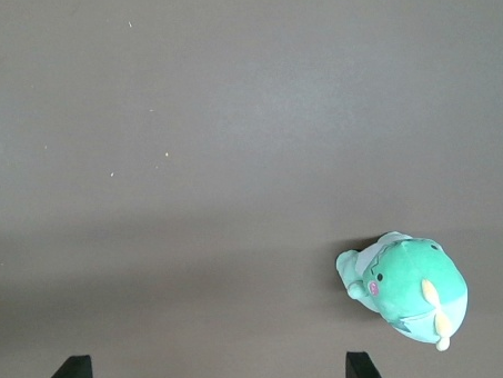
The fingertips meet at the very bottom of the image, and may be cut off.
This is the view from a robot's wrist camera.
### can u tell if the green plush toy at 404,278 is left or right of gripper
right

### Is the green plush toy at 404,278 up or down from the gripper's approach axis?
down

